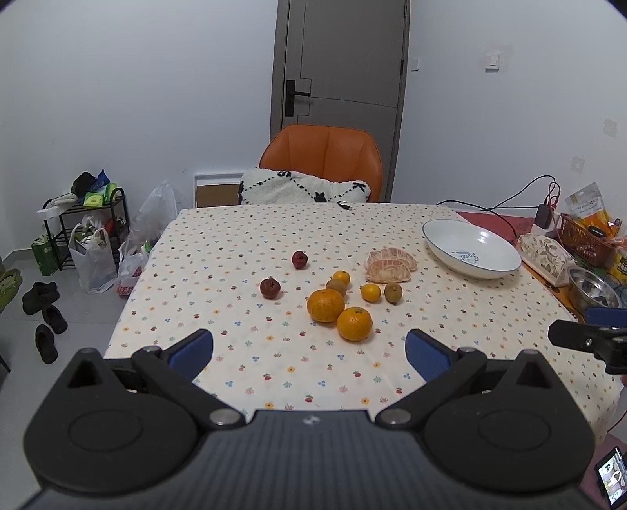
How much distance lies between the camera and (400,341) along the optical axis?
322 millimetres

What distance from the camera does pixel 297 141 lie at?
110.1cm

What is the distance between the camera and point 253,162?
178.9 cm

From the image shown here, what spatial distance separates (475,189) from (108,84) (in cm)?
222.8

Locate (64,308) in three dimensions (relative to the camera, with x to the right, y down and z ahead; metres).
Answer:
(-1.497, 0.281, 1.287)

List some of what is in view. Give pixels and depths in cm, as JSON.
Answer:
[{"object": "white cushion", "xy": [304, 190], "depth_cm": 102.7}, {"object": "tabletop", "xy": [243, 353], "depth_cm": 29.4}, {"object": "orange chair", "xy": [325, 157], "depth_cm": 112.3}, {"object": "rack", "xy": [84, 220], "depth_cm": 149.7}, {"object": "grey door", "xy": [345, 67], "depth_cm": 156.5}]

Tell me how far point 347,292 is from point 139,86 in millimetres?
1847

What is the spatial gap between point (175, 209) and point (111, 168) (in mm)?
624

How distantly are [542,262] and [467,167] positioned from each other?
97.5 cm

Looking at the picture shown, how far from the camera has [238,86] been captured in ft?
4.97

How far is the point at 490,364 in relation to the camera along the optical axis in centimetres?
8.2

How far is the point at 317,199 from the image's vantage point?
1.04m

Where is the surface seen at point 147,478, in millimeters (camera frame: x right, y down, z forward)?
(-30, 40, 36)

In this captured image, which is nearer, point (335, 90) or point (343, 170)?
point (343, 170)

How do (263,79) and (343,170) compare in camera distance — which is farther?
(263,79)

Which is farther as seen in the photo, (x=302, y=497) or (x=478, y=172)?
(x=478, y=172)

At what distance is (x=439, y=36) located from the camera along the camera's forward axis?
1.19 metres

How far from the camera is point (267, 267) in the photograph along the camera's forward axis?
0.44 metres
